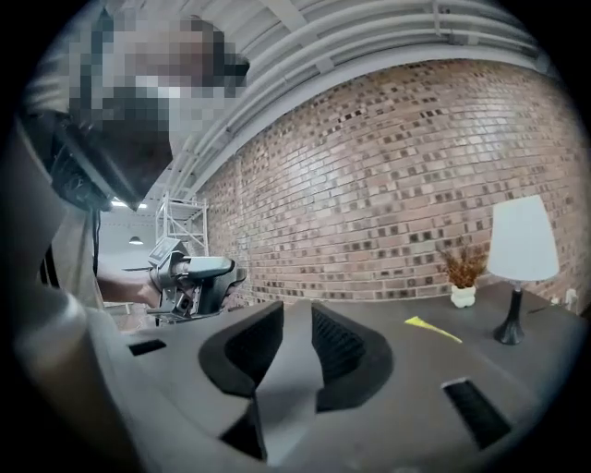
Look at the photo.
**Which is further off, pixel 229,205 or pixel 178,215?**
Pixel 178,215

**Estimate the camera's range to pixel 295,268. In m, please.**
1.04 meters

**Is it pixel 173,272 or pixel 402,158 that's farther from the camera?**
Pixel 402,158

**What's the camera depth reading for pixel 232,182 in m?**
1.57 meters

**How far does the camera sit from pixel 218,193 in m?**
1.77 meters

